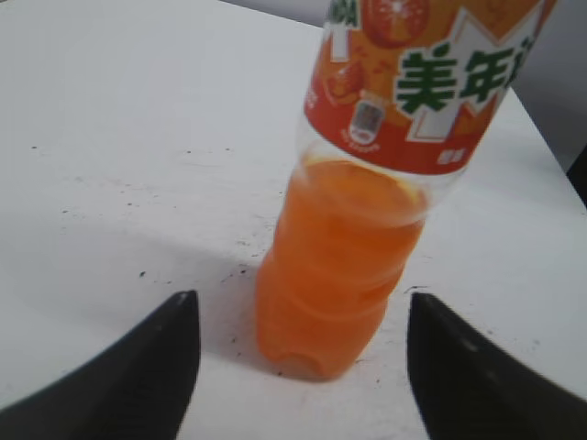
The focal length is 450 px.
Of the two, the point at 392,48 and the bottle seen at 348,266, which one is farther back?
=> The bottle seen at 348,266.
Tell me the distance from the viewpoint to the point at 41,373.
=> About 17.6 centimetres from the camera.
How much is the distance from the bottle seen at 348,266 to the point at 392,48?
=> Somewhere around 7.9 centimetres.
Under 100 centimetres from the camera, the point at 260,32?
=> Yes
